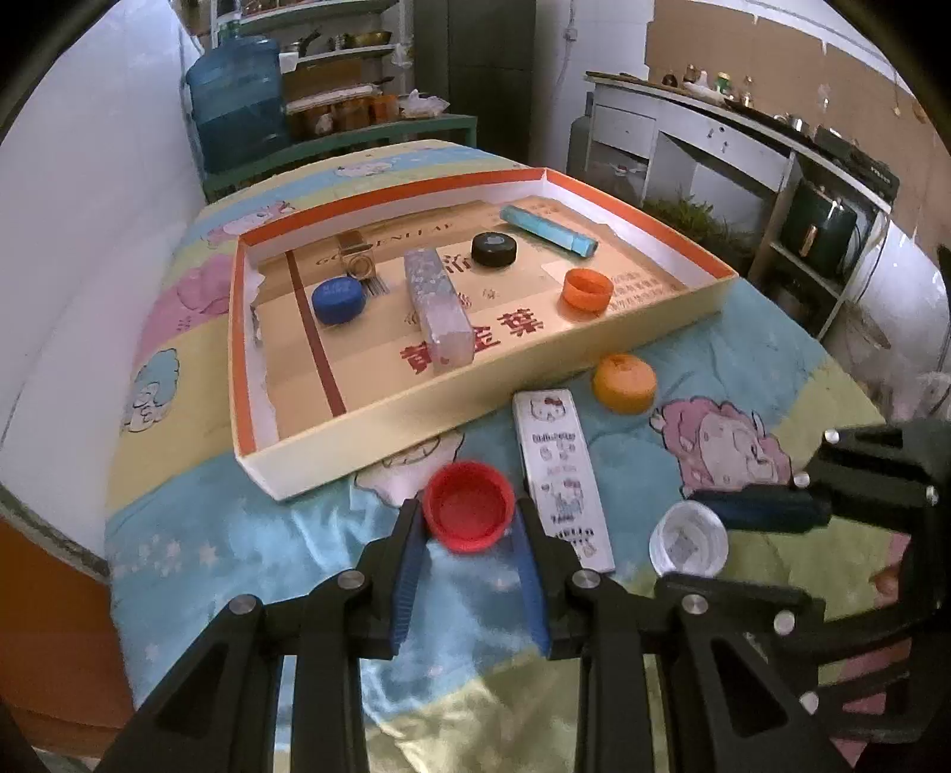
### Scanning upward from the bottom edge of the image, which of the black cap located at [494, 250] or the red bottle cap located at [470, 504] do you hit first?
the red bottle cap

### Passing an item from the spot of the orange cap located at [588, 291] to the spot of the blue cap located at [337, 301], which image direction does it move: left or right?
left

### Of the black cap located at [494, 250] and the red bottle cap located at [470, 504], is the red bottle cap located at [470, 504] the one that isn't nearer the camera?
no

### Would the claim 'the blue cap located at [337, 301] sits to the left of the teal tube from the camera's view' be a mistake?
no

